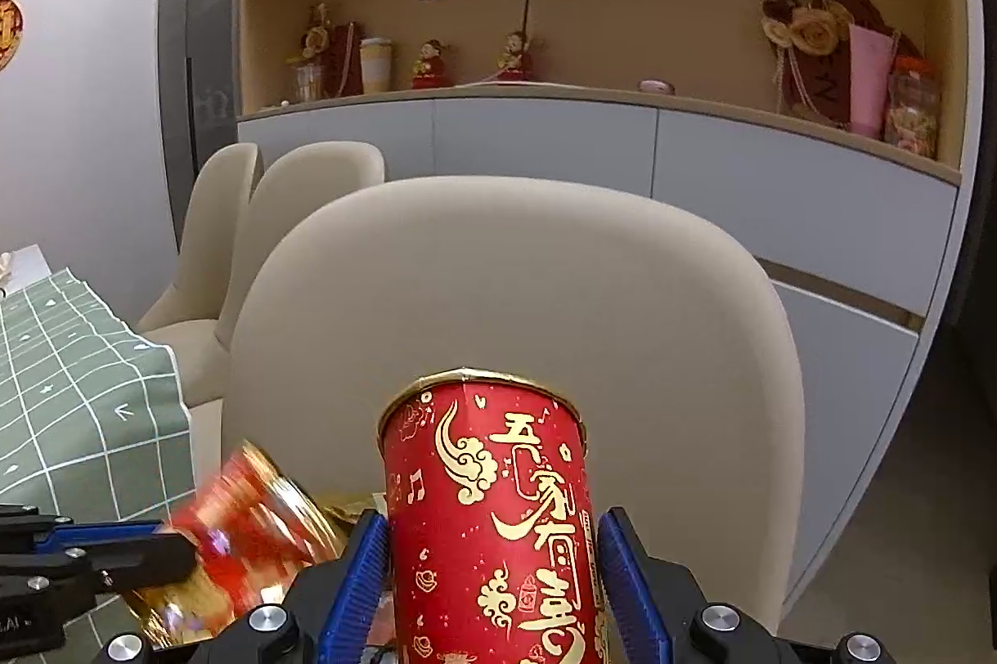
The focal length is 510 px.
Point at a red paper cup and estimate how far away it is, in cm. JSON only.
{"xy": [502, 640], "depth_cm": 9.1}
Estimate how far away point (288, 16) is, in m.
1.126
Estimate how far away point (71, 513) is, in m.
0.229
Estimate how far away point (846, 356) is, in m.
0.561
